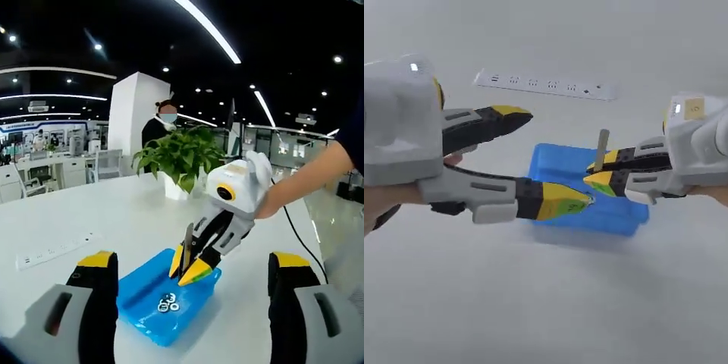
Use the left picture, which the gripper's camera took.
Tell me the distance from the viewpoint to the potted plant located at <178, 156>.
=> 63.3 centimeters.
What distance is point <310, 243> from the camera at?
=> 34.9 centimeters.
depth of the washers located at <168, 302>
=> 21.3 centimeters.
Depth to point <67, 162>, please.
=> 200.0 centimeters.
